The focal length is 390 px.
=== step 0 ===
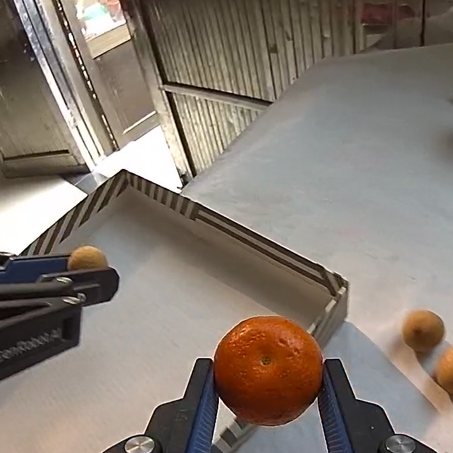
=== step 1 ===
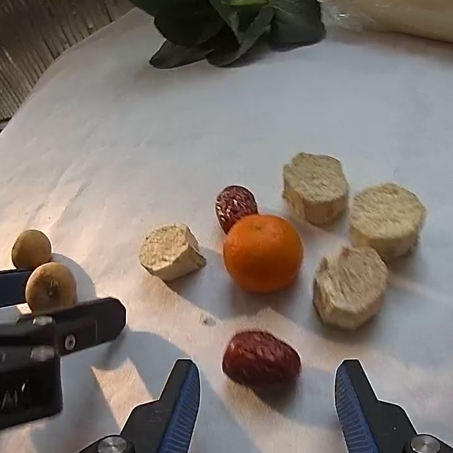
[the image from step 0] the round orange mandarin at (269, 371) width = 1.2 in
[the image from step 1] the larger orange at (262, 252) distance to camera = 5.8 in
